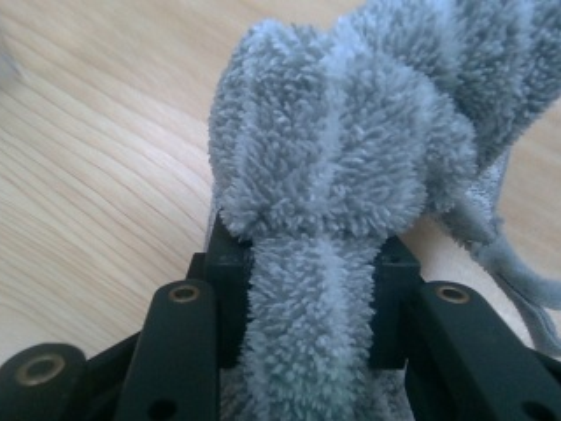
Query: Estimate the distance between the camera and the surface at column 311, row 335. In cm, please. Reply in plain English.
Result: The distance between the lens and the surface at column 311, row 335 is 7.2 centimeters.
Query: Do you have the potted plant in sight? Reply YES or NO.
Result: NO
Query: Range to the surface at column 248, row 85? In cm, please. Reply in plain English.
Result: The depth of the surface at column 248, row 85 is 7.4 centimeters.
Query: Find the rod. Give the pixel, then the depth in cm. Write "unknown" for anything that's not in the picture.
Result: unknown
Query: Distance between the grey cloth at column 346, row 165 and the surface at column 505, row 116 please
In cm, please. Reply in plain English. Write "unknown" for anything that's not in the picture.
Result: distance from the grey cloth at column 346, row 165 to the surface at column 505, row 116 is roughly 3.3 centimeters
